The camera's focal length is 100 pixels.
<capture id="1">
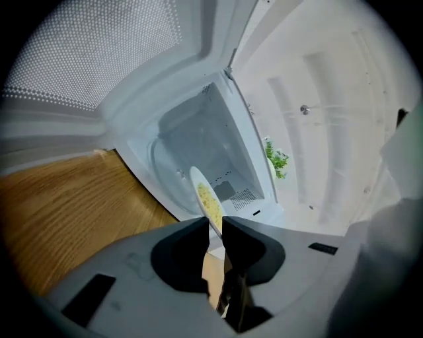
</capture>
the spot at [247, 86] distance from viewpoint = 251.0 cm
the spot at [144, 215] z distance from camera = 15.5 cm
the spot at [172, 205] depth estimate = 19.3 cm
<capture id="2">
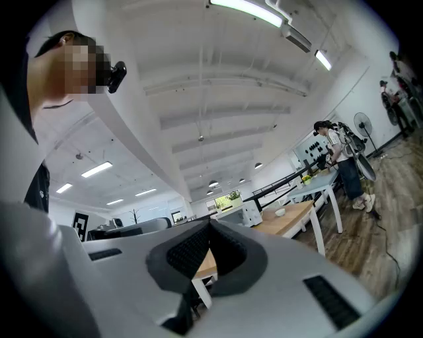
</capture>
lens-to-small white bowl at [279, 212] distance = 79.3 cm
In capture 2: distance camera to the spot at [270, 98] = 283.2 cm
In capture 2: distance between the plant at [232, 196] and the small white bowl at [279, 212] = 52.4 cm
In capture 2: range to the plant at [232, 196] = 111.7 cm
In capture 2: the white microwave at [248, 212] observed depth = 93.3 cm
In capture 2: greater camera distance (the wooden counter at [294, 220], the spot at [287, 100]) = the spot at [287, 100]
